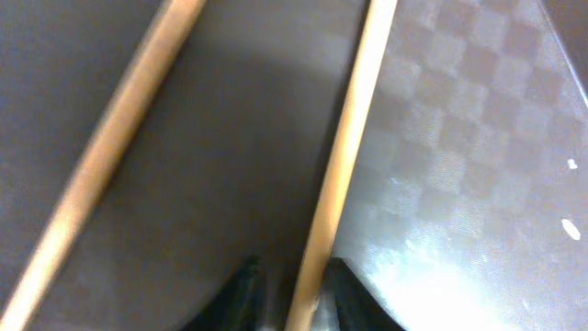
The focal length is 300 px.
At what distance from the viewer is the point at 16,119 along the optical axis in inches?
3.55

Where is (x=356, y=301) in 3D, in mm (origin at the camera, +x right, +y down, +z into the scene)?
(13, 29, 65)

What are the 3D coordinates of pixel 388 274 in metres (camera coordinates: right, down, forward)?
(0.030, 0.036, 0.099)

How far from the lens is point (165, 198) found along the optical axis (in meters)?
0.094

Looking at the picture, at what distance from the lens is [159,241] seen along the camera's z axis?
0.094 meters

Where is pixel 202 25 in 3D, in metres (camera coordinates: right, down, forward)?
(-0.029, -0.044, 0.093)

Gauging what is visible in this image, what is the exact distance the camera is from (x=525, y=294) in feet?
0.334

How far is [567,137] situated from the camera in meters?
0.102

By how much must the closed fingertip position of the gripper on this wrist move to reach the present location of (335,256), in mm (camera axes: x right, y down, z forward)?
(14, -5, 2)

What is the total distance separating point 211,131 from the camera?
9.4 centimetres

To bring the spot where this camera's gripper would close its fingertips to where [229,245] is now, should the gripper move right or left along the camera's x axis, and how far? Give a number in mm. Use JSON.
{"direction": "left", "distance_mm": 21}

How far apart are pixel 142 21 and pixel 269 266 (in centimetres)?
8.7

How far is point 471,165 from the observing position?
10.0 centimetres

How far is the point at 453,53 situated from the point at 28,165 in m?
0.140

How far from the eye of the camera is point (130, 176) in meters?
0.093

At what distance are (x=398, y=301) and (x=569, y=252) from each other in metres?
0.063

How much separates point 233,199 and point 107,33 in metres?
0.064

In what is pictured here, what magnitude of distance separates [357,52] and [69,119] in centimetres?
9.3

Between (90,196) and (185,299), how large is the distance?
4.3 cm

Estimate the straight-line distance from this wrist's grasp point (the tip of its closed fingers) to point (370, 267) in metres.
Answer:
0.026

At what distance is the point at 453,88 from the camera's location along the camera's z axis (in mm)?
99
